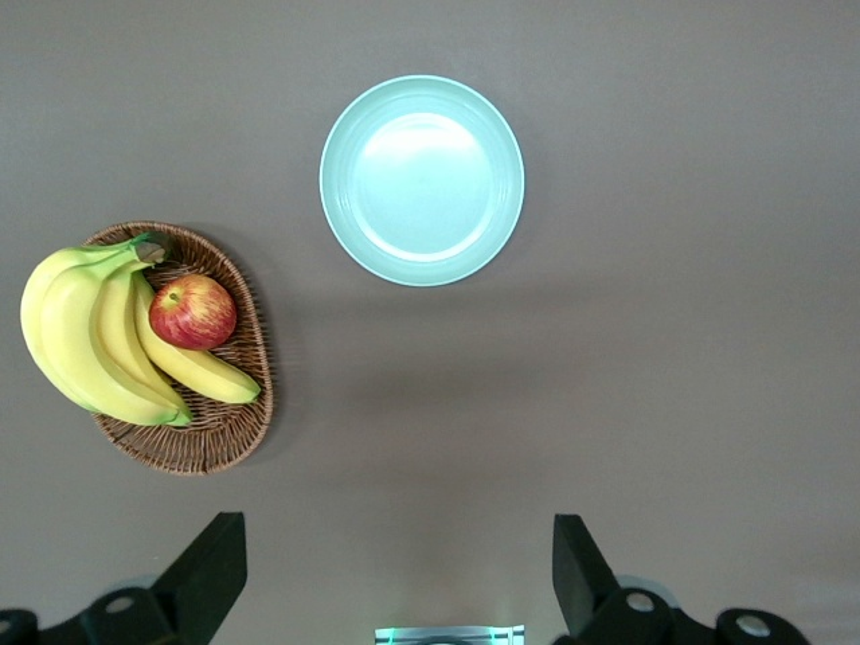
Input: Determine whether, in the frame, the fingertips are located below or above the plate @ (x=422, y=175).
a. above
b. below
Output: b. below
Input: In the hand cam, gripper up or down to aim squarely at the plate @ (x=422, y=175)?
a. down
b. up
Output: b. up
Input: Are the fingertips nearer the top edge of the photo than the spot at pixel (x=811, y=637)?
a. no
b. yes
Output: b. yes
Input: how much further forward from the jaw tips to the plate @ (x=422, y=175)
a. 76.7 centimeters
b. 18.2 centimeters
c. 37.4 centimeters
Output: c. 37.4 centimeters
